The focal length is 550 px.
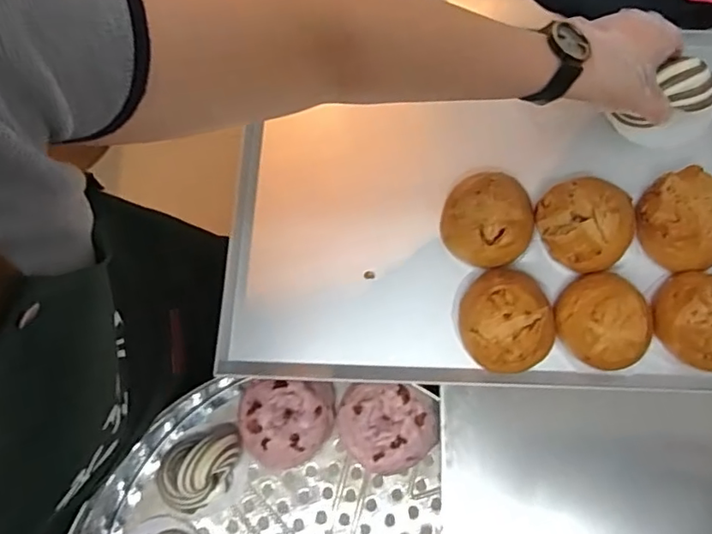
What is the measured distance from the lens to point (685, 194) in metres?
0.450

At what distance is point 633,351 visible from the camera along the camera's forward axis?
1.470 ft

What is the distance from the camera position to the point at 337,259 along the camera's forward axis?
59.8cm

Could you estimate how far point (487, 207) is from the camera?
477 millimetres

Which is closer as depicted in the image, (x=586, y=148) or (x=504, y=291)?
(x=504, y=291)

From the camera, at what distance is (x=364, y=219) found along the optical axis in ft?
1.958

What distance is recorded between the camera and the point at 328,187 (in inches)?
23.28

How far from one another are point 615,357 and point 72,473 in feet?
1.298

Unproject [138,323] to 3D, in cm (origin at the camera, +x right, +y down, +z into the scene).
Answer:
(-21.8, 5.5, 60.9)

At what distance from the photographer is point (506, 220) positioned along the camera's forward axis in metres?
0.474

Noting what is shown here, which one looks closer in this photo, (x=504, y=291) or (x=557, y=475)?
(x=504, y=291)

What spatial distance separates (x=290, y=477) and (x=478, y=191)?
41.7 cm

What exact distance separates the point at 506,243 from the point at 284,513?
426mm

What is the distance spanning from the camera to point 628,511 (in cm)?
75.5

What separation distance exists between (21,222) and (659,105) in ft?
1.474

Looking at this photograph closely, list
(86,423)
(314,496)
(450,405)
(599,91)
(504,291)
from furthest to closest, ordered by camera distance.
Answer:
1. (450,405)
2. (314,496)
3. (504,291)
4. (599,91)
5. (86,423)

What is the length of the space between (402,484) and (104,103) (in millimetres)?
557

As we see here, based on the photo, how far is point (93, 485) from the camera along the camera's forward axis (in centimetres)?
57.3

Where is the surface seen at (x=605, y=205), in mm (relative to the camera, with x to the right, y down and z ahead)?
(222, -55, 458)

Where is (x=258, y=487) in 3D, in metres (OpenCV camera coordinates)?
(-0.108, 0.253, 0.685)

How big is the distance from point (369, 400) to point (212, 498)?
0.688ft

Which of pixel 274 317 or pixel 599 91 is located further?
pixel 274 317

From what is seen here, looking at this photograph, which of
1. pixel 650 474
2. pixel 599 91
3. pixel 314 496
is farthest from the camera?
pixel 650 474
